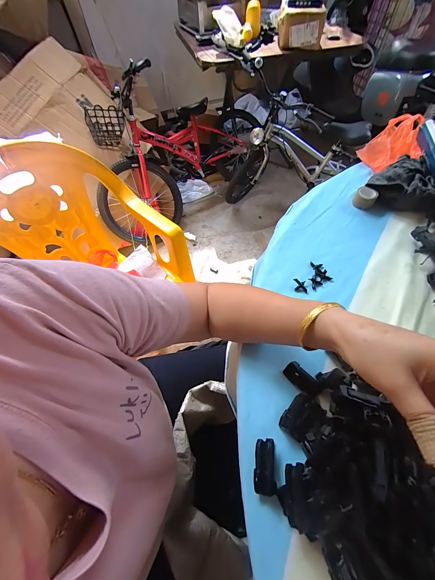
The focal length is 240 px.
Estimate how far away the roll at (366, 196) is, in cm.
45.6
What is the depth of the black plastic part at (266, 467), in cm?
25.2
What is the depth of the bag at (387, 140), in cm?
51.6
